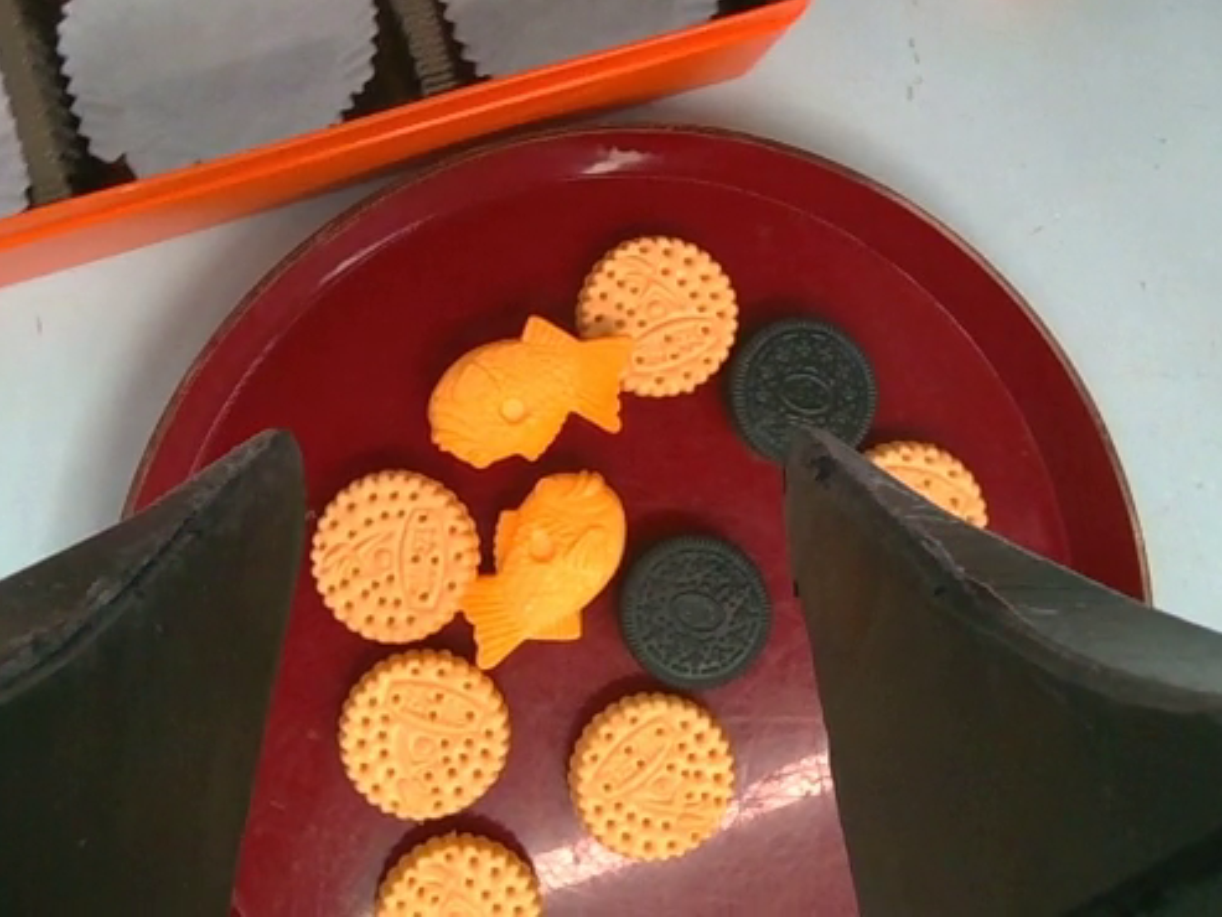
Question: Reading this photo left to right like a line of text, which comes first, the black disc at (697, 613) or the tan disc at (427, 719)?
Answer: the tan disc

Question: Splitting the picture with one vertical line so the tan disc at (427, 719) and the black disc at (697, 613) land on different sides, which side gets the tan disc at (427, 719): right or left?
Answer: left

